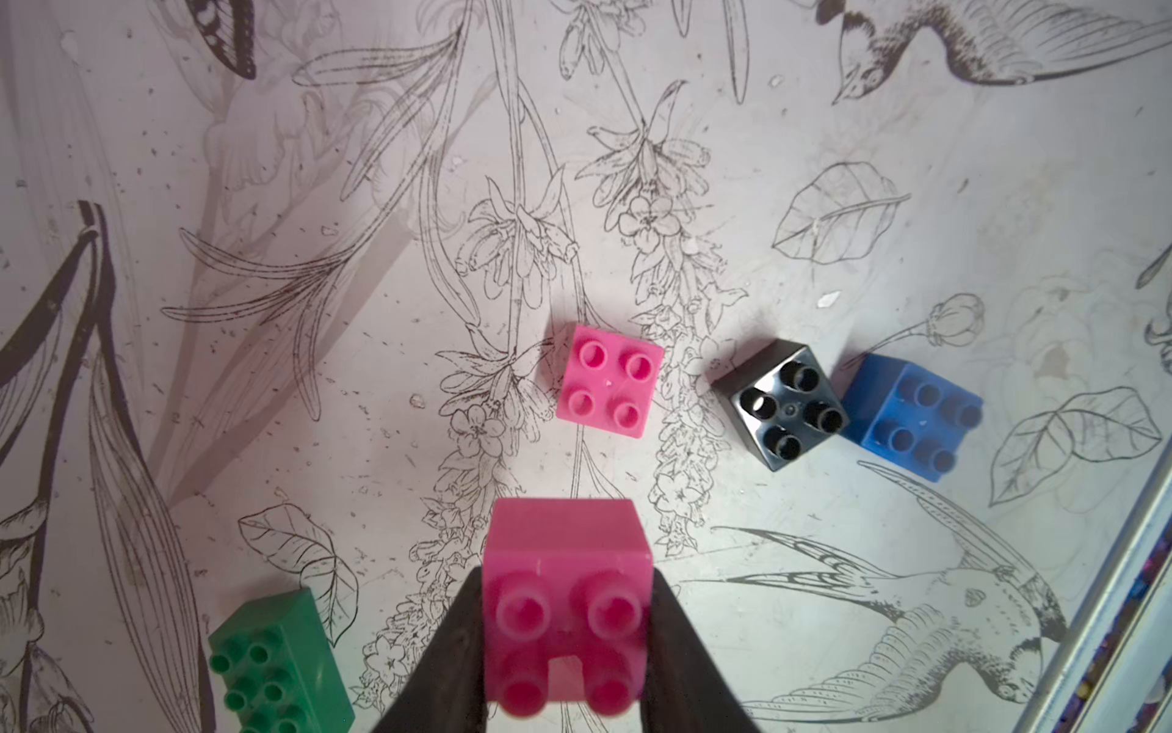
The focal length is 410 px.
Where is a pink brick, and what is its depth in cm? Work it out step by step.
Location: (567, 553)
Edge pixels: (483, 607), (649, 607)
Size in the image = 649 - 483 = 166 px
Real size ≈ 3.1 cm
Depth = focal length × real size / size in the image = 410 × 3.1 / 166 = 7.7 cm
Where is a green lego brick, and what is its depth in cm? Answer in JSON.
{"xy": [274, 665], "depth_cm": 16.3}
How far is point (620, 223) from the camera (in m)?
0.155
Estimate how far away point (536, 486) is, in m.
0.170
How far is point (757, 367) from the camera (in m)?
0.150
